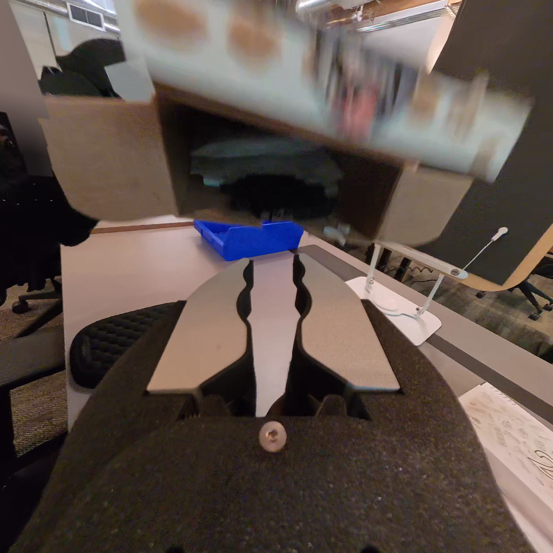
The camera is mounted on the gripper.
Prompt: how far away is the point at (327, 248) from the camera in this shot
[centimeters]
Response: About 81.8 cm.

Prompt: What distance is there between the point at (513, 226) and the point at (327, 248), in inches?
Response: About 19.5 in.

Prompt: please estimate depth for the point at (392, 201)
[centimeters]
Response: About 14.2 cm.

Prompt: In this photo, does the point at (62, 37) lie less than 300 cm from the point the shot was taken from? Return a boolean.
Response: False

